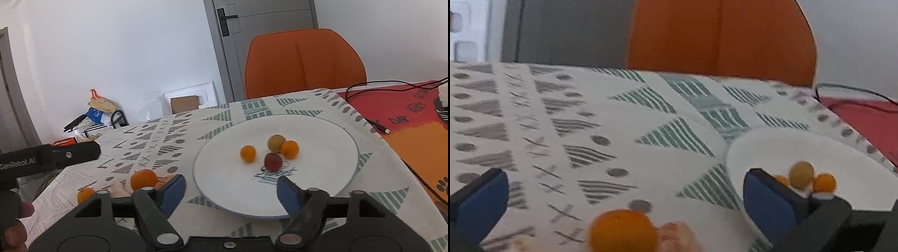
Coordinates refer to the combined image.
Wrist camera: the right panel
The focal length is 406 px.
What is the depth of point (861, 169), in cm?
35.8
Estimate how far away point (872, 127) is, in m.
0.55
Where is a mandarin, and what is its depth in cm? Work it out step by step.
Location: (623, 238)
Edge pixels: (587, 240), (657, 240)
Apparent size = 657 - 587 = 70 px
Physical size ≈ 4.3 cm
Depth = focal length × physical size / apparent size = 406 × 4.3 / 70 = 24.9 cm
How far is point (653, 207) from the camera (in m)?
0.30
